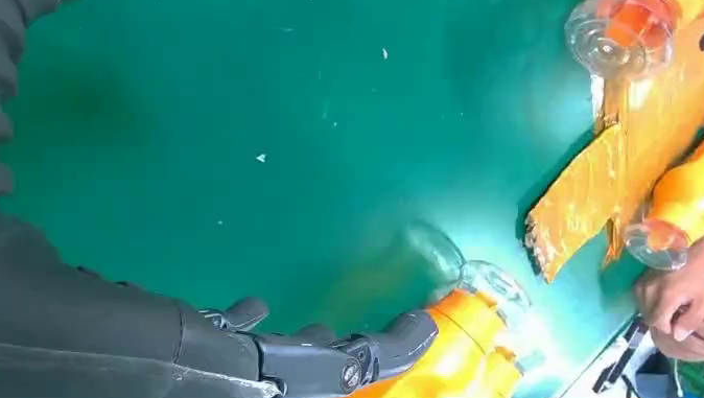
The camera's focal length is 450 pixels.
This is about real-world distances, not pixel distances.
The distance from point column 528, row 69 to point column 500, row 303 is 172 mm.
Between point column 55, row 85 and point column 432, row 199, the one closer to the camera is point column 55, row 85.
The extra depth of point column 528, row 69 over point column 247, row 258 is 78 mm.
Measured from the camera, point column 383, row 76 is 249 mm away.
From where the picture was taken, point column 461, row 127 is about 304 mm away.
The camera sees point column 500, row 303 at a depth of 352 mm.
